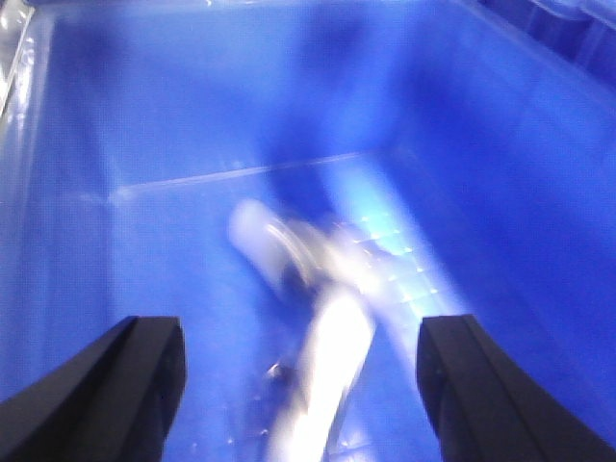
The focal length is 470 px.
What distance is the surface at (186, 323) from the camera at (m)? Roughly is fine. Digits only.
=> 0.33
What's the range from the camera to the surface at (291, 293) (m)? Roughly is fine. Digits only.
=> 0.35
The surface at (449, 123) — depth (m)? Roughly is fine. Digits only.
=> 0.39
Tell me the distance from the viewpoint to the surface at (360, 189). Give it in m. Roughly is fine. Digits only.
=> 0.44
For this image, is the surface at (108, 60) less than 0.15 meters away from the camera?
=> nope
Along the viewing direction, how far away is the surface at (545, 36) (m)? Roughly is fine. Digits only.
=> 0.43
The surface at (291, 293) from the surface at (108, 60), distance (m)? Roughly is fine. Digits only.
=> 0.21
